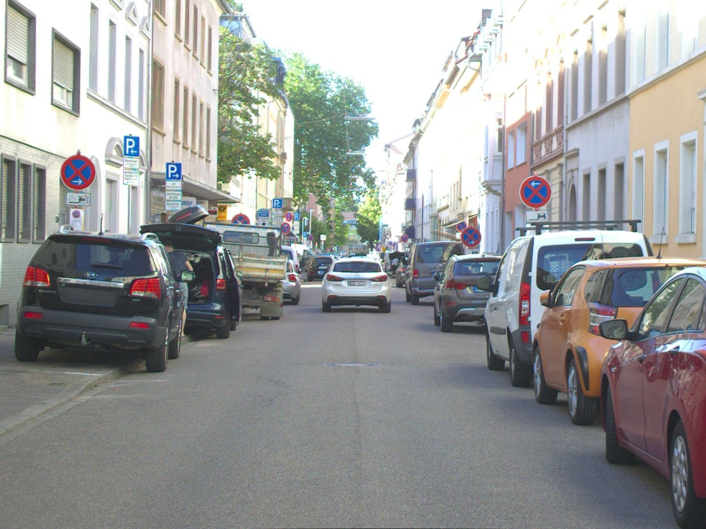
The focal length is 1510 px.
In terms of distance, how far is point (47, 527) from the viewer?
8.44 metres

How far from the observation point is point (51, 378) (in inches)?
661

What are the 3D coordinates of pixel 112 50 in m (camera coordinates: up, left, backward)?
(5.09, 5.74, -36.16)

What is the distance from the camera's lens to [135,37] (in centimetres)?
3939

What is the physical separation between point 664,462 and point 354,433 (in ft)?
12.1

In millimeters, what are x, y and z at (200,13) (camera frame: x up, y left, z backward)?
(8844, 5420, -53680)

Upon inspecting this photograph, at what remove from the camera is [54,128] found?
29.3 metres

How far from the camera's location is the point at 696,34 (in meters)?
27.1

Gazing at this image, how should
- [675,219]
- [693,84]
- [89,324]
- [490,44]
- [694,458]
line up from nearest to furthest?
[694,458] < [89,324] < [693,84] < [675,219] < [490,44]

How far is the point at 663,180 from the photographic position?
29943 millimetres

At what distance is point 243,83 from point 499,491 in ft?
211

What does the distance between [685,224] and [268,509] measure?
20.1m

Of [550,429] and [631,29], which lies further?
[631,29]

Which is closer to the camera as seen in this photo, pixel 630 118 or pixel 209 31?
pixel 630 118

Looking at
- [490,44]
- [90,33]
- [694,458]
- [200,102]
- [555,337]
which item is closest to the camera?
[694,458]

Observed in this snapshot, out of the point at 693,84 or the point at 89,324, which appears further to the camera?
the point at 693,84

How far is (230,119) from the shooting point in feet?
210

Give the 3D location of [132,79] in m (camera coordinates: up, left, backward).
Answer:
(4.73, 5.67, -38.96)

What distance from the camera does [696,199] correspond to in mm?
26905

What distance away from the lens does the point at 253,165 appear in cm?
7711

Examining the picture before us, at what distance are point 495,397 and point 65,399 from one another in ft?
14.8

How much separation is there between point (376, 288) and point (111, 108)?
813 centimetres

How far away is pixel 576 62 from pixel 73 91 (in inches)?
656
